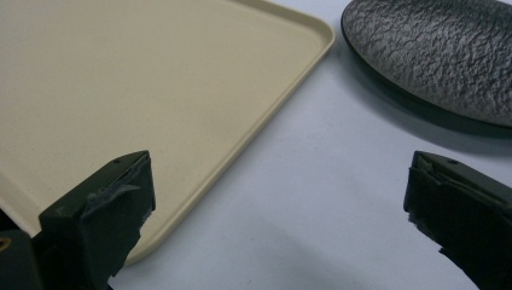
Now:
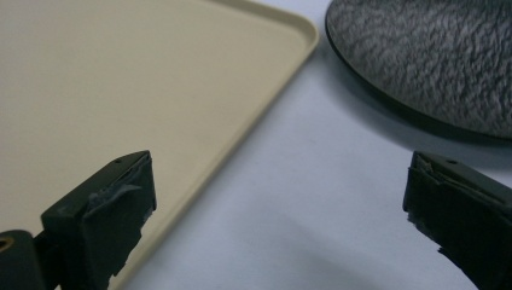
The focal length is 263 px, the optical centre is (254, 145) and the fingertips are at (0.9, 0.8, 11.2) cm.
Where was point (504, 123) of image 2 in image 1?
[498, 115]
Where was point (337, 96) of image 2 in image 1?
[351, 88]
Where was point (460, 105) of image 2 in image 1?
[460, 100]
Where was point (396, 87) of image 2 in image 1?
[405, 81]
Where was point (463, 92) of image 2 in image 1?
[462, 90]
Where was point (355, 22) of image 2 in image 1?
[367, 26]
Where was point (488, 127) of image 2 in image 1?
[485, 117]
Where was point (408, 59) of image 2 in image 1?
[414, 61]
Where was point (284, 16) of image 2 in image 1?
[302, 18]
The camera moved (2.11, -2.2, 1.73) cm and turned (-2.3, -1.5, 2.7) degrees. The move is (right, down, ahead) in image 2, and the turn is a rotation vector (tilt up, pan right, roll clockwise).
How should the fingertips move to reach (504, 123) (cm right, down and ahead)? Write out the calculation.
Same point in image 1: (498, 115)
Lens distortion: small
Corrected for the turn = (498, 115) rotated by (2.3, 1.5, -2.7) degrees = (511, 91)
Disparity in y = 91 - 123 = -32 px
Pixels from centre = 91 - 145 = -54 px
Depth = (focal length * move down - pixels from centre * move ahead) / disparity = (263 * (-2.2) - (-54) * 1.73) / (-32) = (-578.6 - (-93.42)) / (-32) = -485.18 / (-32) = 15.2 cm
Right of the camera = (x - centre x) * depth / focal length = (504 - 254) * 15.2 / 263 = 14.4 cm
Down from the camera = (y - centre y) * depth / focal length = (123 - 145) * 15.2 / 263 = -1.3 cm
From the fingertips = (right, down, depth) - fingertips = (14.4, -1.3, 15.2) - (0.9, 0.8, 11.2) = (13.5, -2.1, 4.0) cm
Would closing now pinch that exact spot? no
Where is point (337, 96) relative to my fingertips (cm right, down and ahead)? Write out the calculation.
Same point in image 1: (351, 88)
Lens distortion: small
Corrected for the turn = (351, 88) rotated by (2.3, 1.5, -2.7) degrees = (357, 71)
Disparity in y = 71 - 96 = -25 px
Pixels from centre = 71 - 145 = -74 px
Depth = (focal length * move down - pixels from centre * move ahead) / disparity = (263 * (-2.2) - (-74) * 1.73) / (-25) = (-578.6 - (-128.02)) / (-25) = -450.58 / (-25) = 18.0 cm
Right of the camera = (x - centre x) * depth / focal length = (337 - 254) * 18.0 / 263 = 5.7 cm
Down from the camera = (y - centre y) * depth / focal length = (96 - 145) * 18.0 / 263 = -3.4 cm
From the fingertips = (right, down, depth) - fingertips = (5.7, -3.4, 18.0) - (0.9, 0.8, 11.2) = (4.8, -4.2, 6.8) cm
Would closing now pinch that exact spot? no
